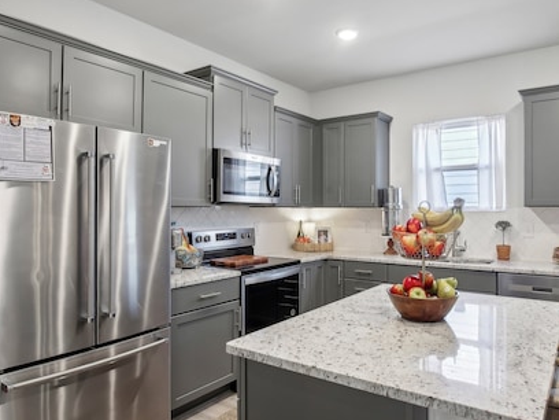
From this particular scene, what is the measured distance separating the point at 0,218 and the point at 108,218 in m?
0.46

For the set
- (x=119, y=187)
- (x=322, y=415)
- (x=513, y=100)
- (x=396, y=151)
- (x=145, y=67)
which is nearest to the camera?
(x=322, y=415)

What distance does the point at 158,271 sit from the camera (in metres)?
2.41

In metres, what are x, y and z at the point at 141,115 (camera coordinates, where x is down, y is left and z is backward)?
(-0.62, 0.90, -2.84)

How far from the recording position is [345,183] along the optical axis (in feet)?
14.3

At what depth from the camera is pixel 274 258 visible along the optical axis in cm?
383

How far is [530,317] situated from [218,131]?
2514 millimetres

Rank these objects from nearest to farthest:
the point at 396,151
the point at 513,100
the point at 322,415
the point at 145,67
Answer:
the point at 322,415 → the point at 145,67 → the point at 513,100 → the point at 396,151

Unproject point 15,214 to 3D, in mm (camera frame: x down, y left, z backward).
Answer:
(17, 1092, -1856)

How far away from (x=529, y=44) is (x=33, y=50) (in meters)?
3.61

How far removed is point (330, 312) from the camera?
1.86 metres

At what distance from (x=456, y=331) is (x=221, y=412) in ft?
6.28

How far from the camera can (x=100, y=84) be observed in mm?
2604

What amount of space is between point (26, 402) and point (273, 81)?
11.7 ft

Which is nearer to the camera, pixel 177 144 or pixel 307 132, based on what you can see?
pixel 177 144

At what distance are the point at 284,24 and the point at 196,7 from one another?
2.11ft

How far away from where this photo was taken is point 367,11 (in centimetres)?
287

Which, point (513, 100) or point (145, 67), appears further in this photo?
point (513, 100)

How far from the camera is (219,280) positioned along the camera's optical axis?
9.66 feet

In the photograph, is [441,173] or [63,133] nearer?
[63,133]

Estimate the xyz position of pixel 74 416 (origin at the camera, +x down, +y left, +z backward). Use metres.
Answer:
(0.95, 0.94, -2.07)

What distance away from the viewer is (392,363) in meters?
1.21

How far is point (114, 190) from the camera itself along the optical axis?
2.21m
